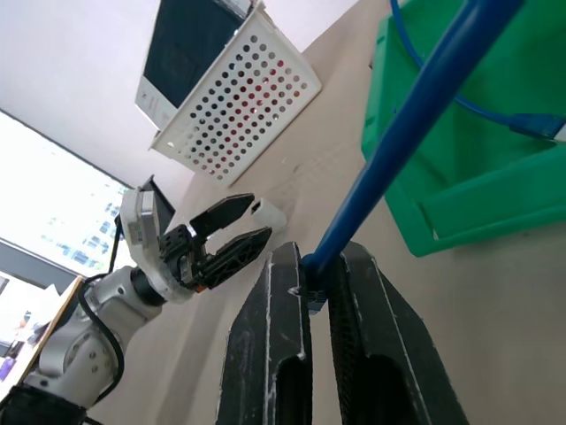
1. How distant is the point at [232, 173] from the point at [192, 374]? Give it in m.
0.308 m
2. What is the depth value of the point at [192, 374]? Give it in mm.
325 mm
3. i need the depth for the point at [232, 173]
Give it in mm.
549 mm
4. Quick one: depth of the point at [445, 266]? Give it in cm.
18.8 cm
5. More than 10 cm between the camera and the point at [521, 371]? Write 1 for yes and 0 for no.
1
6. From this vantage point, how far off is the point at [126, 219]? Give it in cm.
29.1 cm
